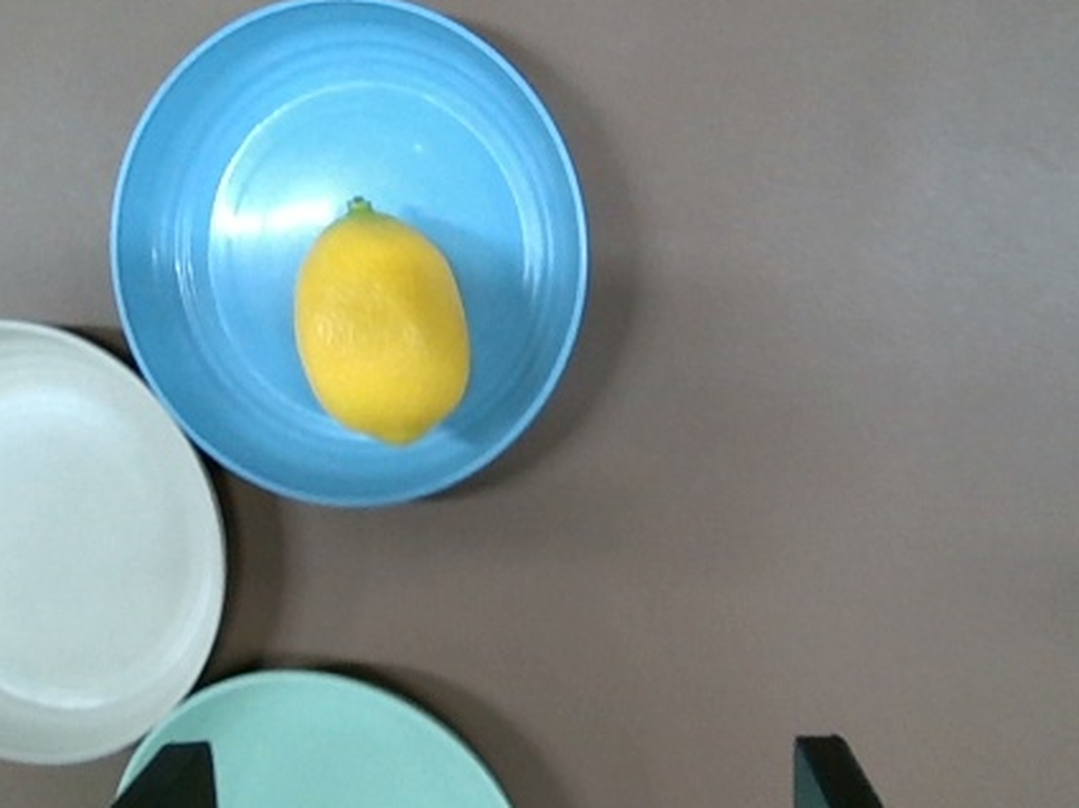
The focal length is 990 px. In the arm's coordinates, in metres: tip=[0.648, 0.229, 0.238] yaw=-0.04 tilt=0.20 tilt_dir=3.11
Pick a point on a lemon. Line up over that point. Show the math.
Lemon: pixel (382, 336)
Going straight down, the gripper lands at: (659, 472)
Error right in the image: about -0.090 m
Error up in the image: about 0.058 m
Image right, in the arm's axes = (cos(yaw), sin(yaw)) = (cos(-0.04), sin(-0.04)) = (0.999, -0.040)
Image up, in the arm's axes = (-sin(yaw), cos(yaw)) = (0.040, 0.999)
Move = error right * image right + error up * image up = -0.090 * (0.999, -0.040) + 0.058 * (0.040, 0.999) = (-0.088, 0.062) m
Target = tip + move = (0.648, 0.229) + (-0.088, 0.062) = (0.560, 0.291) m
Distance to move = sqrt((-0.088)^2 + 0.062^2) = 0.108 m
Lined up before moving (within 0.02 m)? 0.108 >= 0.02, so no
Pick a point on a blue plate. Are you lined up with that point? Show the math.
Blue plate: pixel (326, 97)
Going straight down, the gripper lands at: (659, 472)
Error right in the image: about -0.133 m
Error up in the image: about 0.151 m
Image right, in the arm's axes = (cos(yaw), sin(yaw)) = (cos(-0.04), sin(-0.04)) = (0.999, -0.040)
Image up, in the arm's axes = (-sin(yaw), cos(yaw)) = (0.040, 0.999)
Move = error right * image right + error up * image up = -0.133 * (0.999, -0.040) + 0.151 * (0.040, 0.999) = (-0.127, 0.156) m
Target = tip + move = (0.648, 0.229) + (-0.127, 0.156) = (0.521, 0.385) m
Distance to move = sqrt((-0.127)^2 + 0.156^2) = 0.201 m
Lined up (within 0.02 m)? 0.201 >= 0.02, so no
